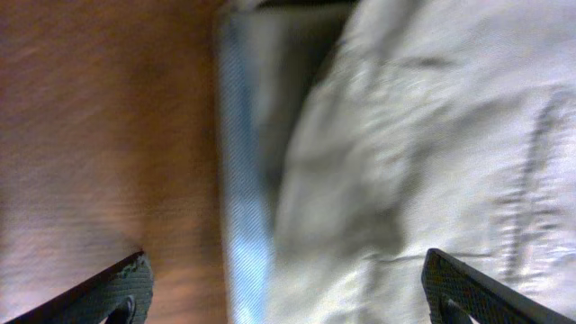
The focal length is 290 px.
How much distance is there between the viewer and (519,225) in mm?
161

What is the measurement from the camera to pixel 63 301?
2.48 inches

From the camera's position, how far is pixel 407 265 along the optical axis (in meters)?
0.14

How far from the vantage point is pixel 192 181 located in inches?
3.95

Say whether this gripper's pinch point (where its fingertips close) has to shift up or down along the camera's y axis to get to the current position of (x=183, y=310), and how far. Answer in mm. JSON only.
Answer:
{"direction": "down", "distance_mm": 23}

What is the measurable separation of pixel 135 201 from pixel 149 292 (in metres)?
0.03

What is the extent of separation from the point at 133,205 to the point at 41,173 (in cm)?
2.7

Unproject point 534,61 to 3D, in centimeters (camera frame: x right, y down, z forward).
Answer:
(11.5, -4.8, 13.7)

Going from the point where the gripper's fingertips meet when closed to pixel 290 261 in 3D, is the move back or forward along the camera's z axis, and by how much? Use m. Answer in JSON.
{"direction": "forward", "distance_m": 0.025}

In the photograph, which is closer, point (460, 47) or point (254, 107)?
point (254, 107)

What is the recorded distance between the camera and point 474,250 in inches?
6.06

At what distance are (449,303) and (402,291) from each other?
0.07 m

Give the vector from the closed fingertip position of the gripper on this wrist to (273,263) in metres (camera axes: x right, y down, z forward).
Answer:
(-0.006, 0.007, 0.023)

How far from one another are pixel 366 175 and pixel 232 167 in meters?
0.06

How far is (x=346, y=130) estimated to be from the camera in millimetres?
114

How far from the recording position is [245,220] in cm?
11.0

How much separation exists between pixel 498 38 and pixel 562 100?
5.8cm

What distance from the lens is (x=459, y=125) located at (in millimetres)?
131

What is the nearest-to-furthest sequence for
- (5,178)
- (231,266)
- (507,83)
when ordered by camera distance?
(5,178), (231,266), (507,83)

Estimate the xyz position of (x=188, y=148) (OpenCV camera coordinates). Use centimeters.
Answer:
(-3.4, -0.4, 9.7)

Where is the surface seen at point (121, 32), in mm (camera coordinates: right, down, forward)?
(-49, -38, 84)

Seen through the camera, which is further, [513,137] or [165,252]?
[513,137]

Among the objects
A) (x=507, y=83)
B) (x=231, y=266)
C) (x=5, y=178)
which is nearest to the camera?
(x=5, y=178)

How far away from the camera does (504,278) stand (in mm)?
168

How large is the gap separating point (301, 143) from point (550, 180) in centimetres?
15.0

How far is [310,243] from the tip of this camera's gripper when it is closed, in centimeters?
2.7

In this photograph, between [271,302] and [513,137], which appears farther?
[513,137]
